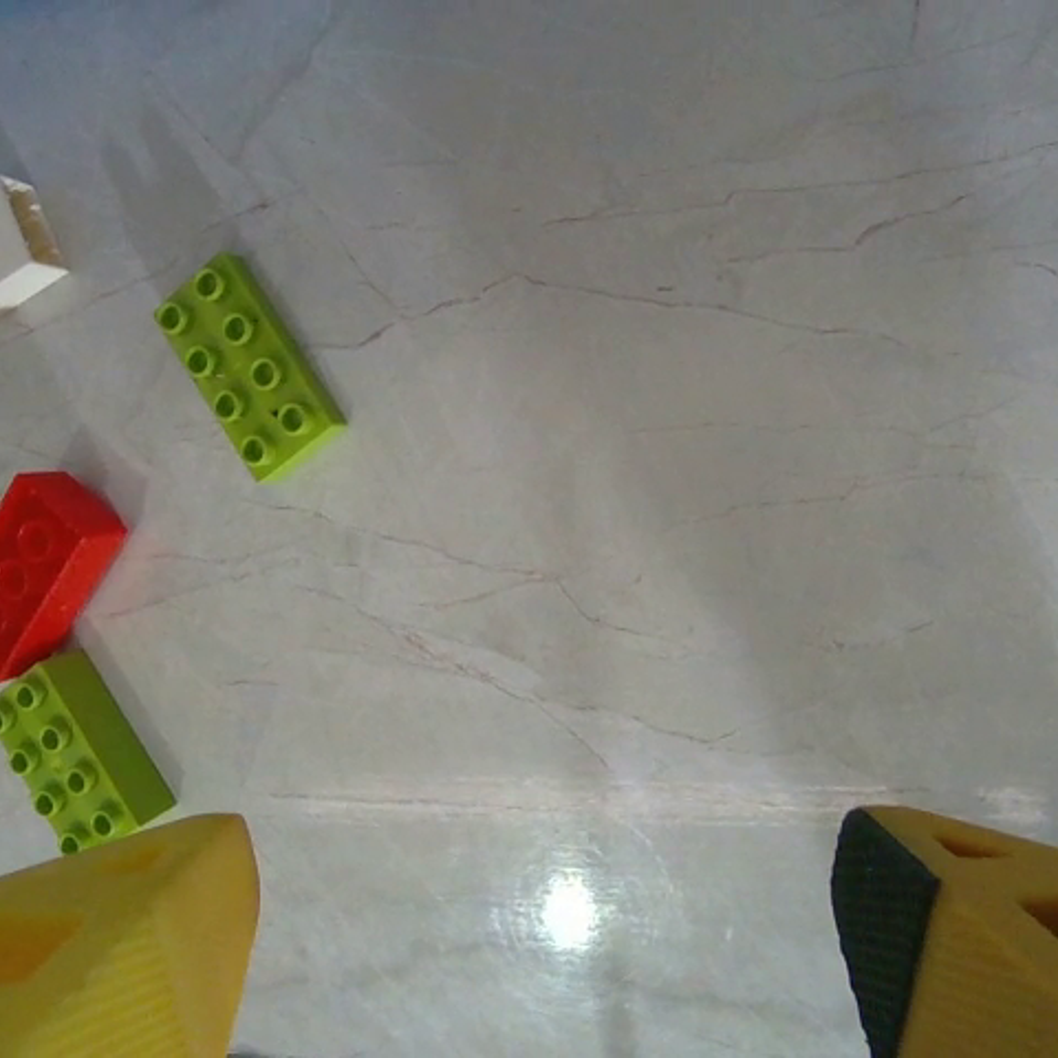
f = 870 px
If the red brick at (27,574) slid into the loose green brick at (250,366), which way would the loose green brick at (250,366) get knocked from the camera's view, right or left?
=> right
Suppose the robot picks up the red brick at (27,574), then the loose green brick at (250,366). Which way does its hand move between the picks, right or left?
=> right
